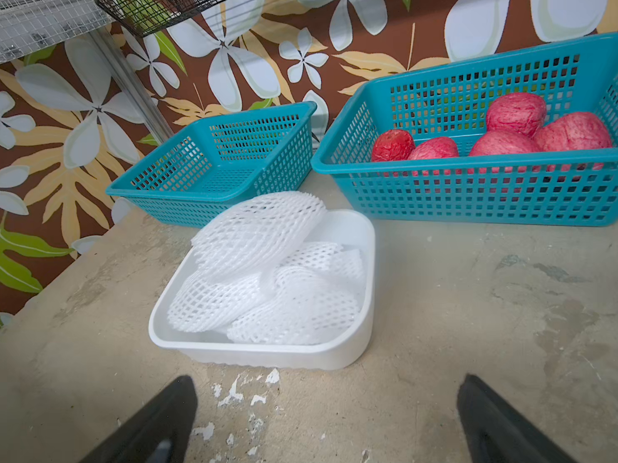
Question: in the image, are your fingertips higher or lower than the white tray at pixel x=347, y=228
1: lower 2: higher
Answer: 1

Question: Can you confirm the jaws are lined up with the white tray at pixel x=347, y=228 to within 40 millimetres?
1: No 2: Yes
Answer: 1

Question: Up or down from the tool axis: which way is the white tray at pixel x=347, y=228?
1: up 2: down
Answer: 2

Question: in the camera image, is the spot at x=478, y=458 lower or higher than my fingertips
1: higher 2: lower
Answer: 2

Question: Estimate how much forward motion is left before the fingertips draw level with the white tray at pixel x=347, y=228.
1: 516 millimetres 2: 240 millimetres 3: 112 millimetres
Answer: 2

